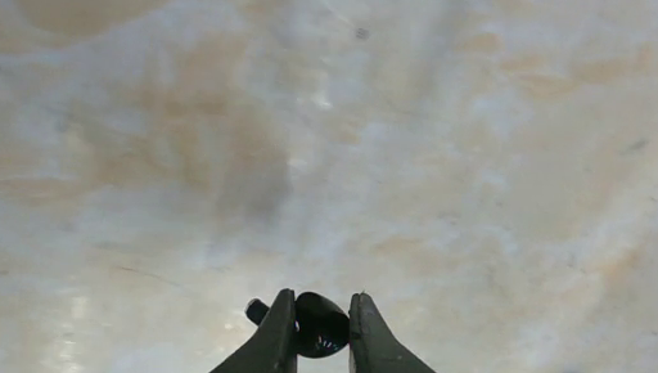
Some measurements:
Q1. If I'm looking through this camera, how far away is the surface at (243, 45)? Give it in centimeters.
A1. Approximately 14.0 centimetres.

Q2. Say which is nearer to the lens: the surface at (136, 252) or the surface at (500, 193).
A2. The surface at (136, 252).

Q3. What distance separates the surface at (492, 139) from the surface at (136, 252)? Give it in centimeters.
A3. Approximately 11.6 centimetres.

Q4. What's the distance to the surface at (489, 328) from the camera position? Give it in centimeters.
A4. Approximately 23.4 centimetres.

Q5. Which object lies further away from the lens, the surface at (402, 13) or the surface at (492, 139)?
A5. The surface at (492, 139).

